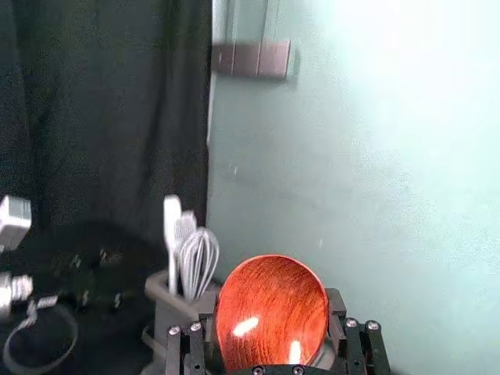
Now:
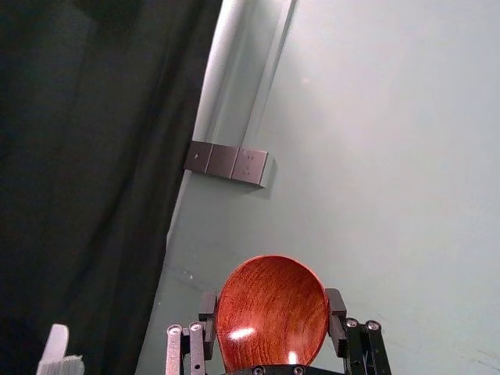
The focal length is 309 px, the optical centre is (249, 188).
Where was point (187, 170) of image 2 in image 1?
[213, 74]
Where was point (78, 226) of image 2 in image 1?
[131, 141]
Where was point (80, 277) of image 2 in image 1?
[143, 184]
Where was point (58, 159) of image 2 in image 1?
[100, 83]
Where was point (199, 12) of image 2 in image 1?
out of view
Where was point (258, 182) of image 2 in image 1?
[284, 74]
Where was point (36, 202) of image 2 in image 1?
[93, 126]
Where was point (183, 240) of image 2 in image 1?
[221, 141]
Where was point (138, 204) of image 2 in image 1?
[176, 114]
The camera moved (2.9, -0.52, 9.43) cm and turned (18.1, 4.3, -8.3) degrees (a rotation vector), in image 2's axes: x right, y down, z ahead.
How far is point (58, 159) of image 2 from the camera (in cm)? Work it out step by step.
In image 1: (100, 83)
Lens distortion: small
Without the rotation = (100, 83) rotated by (-18.1, -4.3, 8.3) degrees = (91, 161)
Parallax in x = 91 − 58 = 33 px
Pixels from centre = 91 − 249 = -158 px
Depth = (focal length × move right − pixels from centre × move ahead) / parallax = (309 × 2.9 − (-158) × 9.43) / 33 = (896.1 − (-1489.94)) / 33 = 2386.04 / 33 = 72.3 cm
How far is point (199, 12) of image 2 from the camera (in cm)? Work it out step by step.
In image 1: out of view, so can't triangulate
Depth ≈ 85.1 cm
